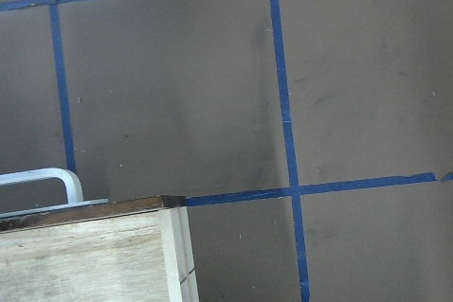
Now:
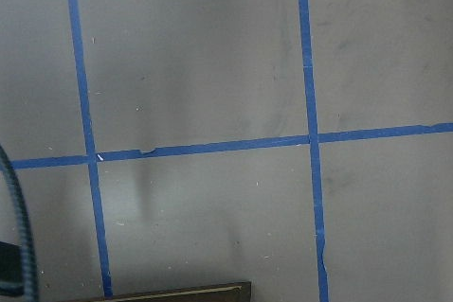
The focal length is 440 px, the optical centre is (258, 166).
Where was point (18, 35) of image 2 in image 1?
[7, 97]
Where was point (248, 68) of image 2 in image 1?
[229, 124]
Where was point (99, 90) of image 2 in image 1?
[84, 148]
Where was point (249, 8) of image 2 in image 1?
[229, 67]
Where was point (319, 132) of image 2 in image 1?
[300, 184]
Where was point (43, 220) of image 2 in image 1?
hidden
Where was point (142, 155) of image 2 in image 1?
hidden
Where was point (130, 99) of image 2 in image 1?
[114, 156]
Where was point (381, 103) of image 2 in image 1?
[360, 155]
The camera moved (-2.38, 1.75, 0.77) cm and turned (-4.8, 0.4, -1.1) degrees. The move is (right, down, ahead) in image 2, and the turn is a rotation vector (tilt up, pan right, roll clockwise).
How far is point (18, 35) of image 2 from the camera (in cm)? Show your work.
In image 1: (7, 97)
Lens distortion: small
Corrected for the turn = (7, 97) rotated by (4.8, -0.4, 1.1) degrees = (0, 53)
Parallax in x = 0 - 18 = -18 px
Pixels from centre = 0 - 258 = -258 px
Depth = (focal length * move right - pixels from centre * move ahead) / parallax = (440 * (-2.38) - (-258) * 0.77) / (-18) = (-1047.2 - (-198.66)) / (-18) = -848.54 / (-18) = 47.1 cm
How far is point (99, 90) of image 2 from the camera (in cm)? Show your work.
In image 1: (84, 148)
Lens distortion: small
Corrected for the turn = (84, 148) rotated by (4.8, -0.4, 1.1) degrees = (80, 107)
Parallax in x = 80 - 99 = -19 px
Pixels from centre = 80 - 258 = -178 px
Depth = (focal length * move right - pixels from centre * move ahead) / parallax = (440 * (-2.38) - (-178) * 0.77) / (-19) = (-1047.2 - (-137.06)) / (-19) = -910.14 / (-19) = 47.9 cm
